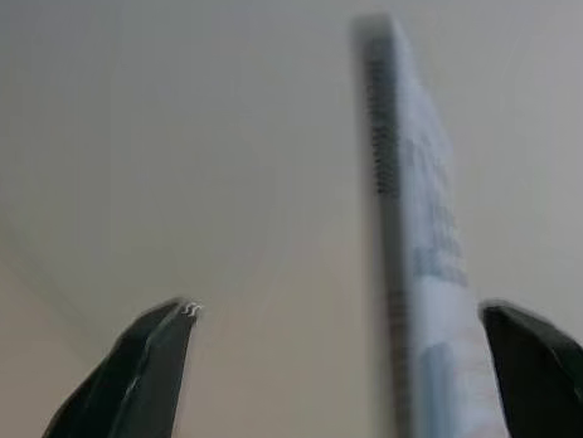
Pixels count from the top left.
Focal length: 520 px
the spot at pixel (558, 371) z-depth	7.9 cm
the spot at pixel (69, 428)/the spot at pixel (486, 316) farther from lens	the spot at pixel (486, 316)
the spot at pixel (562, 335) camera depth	8.8 cm
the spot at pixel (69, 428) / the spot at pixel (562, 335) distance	7.9 cm
